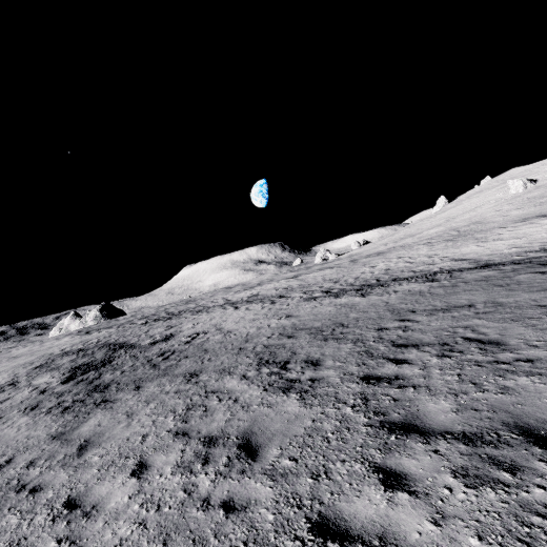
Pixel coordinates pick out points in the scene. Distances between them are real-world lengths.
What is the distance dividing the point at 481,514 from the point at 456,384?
10.1ft

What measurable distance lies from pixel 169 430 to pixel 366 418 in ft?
13.3

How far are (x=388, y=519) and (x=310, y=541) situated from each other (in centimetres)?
83

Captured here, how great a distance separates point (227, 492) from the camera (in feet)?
15.5

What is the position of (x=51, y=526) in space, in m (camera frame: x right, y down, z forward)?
(-3.19, 3.60, 4.80)

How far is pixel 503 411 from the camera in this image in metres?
5.22

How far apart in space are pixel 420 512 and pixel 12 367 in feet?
113

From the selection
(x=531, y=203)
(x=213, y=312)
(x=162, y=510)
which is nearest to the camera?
(x=162, y=510)

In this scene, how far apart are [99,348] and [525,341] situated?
26669 millimetres

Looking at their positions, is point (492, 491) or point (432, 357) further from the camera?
point (432, 357)

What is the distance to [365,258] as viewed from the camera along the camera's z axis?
49.6 m

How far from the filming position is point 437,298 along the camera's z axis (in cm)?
1424

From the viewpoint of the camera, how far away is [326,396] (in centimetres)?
714

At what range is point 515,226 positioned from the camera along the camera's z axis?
32.0 m

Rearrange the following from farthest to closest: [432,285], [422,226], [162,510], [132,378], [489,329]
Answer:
[422,226]
[432,285]
[132,378]
[489,329]
[162,510]

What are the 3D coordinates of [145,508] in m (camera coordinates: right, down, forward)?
(-1.80, 3.25, 4.75)

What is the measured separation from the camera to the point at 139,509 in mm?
4755

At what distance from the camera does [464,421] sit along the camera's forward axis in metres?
5.20

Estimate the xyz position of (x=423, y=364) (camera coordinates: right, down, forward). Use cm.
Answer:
(317, 193, 765)

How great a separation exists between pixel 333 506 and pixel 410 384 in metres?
3.38

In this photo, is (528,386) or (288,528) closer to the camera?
(288,528)

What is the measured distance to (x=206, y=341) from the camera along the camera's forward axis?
17218 millimetres

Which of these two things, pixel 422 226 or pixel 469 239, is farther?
pixel 422 226
